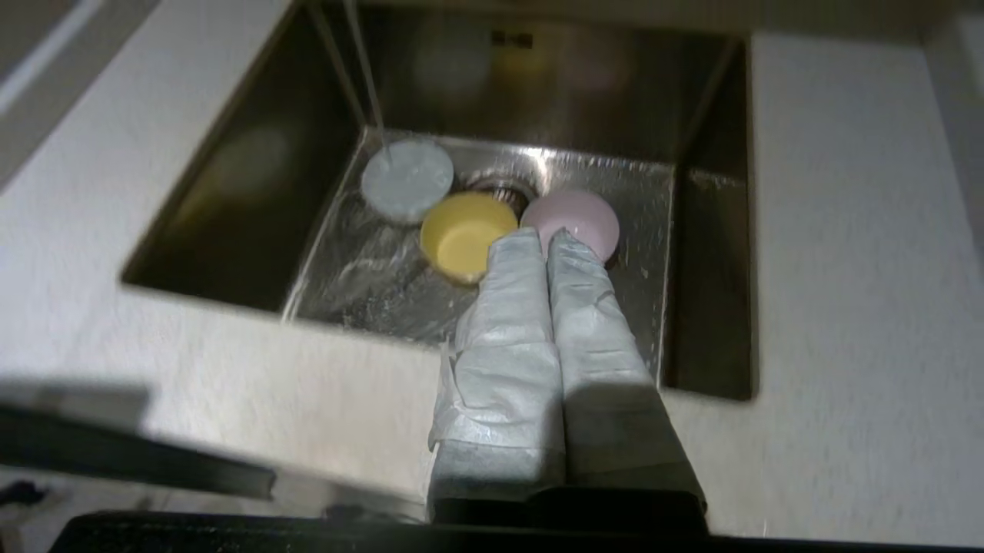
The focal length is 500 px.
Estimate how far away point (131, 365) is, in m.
0.318
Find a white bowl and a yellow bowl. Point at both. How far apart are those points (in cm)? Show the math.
White bowl: pixel (407, 178), depth ≈ 61.1 cm
Yellow bowl: pixel (462, 234), depth ≈ 59.3 cm
Difference across the image ≈ 9.8 cm
Depth difference = 61.1 - 59.3 = 1.8 cm
Distance = √(difference across the image² + depth difference²) = √(9.8² + 1.8²) = 10.0 cm
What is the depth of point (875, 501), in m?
0.271
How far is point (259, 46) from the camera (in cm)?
48.5
